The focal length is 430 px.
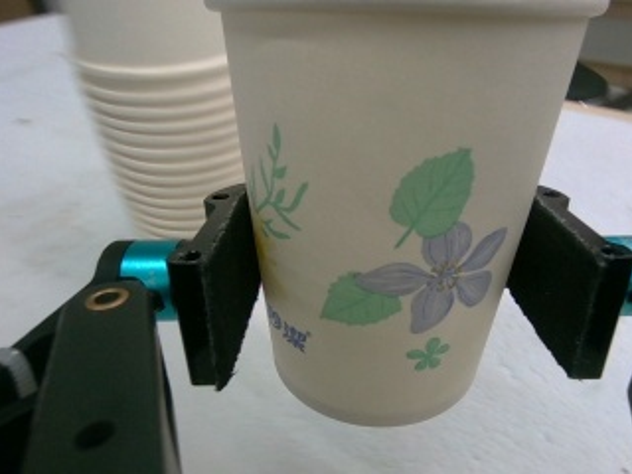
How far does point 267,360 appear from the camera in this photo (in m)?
0.174

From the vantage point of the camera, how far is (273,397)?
16.2 centimetres

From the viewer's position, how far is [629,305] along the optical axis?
0.244 ft

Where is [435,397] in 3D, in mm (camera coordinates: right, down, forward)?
(27, 36, 94)

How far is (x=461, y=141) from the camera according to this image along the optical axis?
0.207 feet

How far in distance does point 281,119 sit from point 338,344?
0.148 feet

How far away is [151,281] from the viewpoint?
8.2 cm

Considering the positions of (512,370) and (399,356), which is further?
(512,370)

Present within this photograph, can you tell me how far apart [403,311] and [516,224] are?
2.7 centimetres

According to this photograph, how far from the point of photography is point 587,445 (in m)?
0.142

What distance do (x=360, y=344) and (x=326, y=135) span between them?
4.2 centimetres

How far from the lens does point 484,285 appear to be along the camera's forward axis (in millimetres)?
83

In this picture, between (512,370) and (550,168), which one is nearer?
(512,370)

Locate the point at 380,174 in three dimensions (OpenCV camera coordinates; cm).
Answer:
(1.0, -1.0, 6.6)

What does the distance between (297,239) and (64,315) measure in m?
0.038

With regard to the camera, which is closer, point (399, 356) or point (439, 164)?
point (439, 164)

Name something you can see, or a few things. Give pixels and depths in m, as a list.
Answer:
- held cup (380, 210): 0.069 m

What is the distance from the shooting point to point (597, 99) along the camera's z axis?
921 mm
